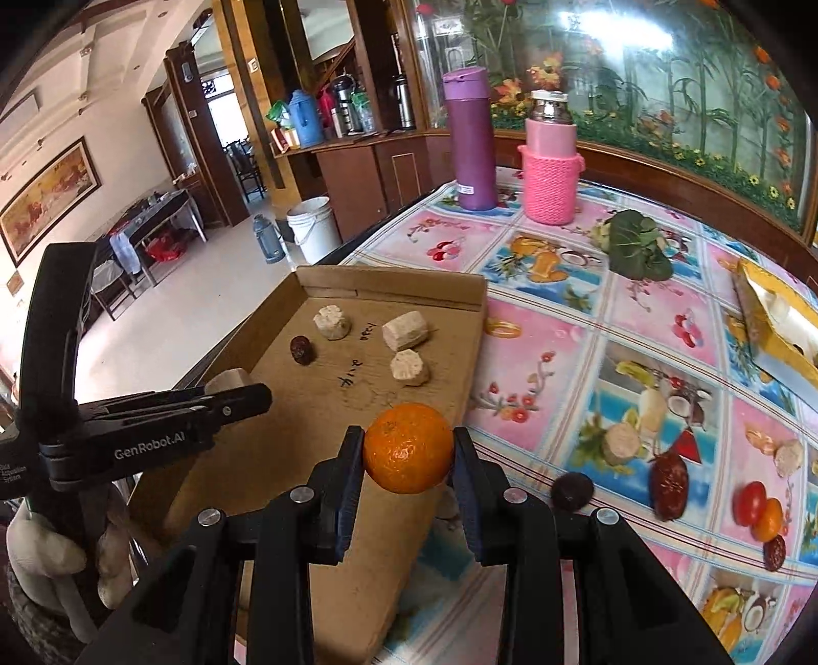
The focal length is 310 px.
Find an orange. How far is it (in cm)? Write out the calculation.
Location: (410, 442)
Edges: (363, 449), (452, 446)
Apparent size = sqrt((452 - 363)^2 + (449 - 446)^2) = 89 px
Physical size ≈ 3.3 cm
Depth = focal length * physical size / apparent size = 310 * 3.3 / 89 = 11.5 cm
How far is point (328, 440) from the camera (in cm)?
21.2
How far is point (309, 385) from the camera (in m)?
0.250
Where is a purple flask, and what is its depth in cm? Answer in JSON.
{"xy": [470, 128], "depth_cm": 34.2}
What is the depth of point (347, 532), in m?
0.078
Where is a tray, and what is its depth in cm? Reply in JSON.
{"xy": [262, 456], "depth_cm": 21.0}
